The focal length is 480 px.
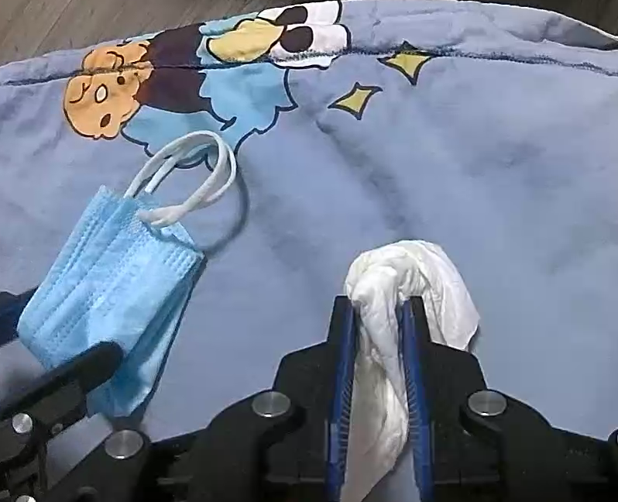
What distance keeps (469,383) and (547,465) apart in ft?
0.088

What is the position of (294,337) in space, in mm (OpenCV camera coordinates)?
(-5, 29, 160)

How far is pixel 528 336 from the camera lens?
0.134 metres

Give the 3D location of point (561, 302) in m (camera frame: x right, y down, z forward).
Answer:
(0.077, 0.018, 0.133)

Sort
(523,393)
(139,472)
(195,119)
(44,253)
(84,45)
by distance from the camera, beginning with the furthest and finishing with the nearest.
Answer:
1. (84,45)
2. (44,253)
3. (195,119)
4. (523,393)
5. (139,472)

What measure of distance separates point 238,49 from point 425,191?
0.320ft

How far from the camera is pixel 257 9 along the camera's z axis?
472 millimetres

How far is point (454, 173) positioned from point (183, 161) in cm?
10.3

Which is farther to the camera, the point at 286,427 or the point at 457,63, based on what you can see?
the point at 457,63

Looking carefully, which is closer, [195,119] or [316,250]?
[316,250]

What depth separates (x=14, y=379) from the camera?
0.200 meters

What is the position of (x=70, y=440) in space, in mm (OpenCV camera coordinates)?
(-110, 87, 185)

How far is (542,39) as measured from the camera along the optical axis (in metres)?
0.148

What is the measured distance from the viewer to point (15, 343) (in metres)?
0.202

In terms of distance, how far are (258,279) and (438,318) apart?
0.065m

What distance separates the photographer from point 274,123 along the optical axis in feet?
0.555

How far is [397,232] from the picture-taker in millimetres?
150

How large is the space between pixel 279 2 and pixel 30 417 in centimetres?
46.8

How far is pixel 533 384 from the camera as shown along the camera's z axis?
131 mm

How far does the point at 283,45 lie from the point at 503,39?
0.278 feet

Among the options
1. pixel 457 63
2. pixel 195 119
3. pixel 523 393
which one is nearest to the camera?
pixel 523 393

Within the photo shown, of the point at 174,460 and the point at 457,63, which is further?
the point at 457,63

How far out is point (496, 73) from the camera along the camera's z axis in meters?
0.148
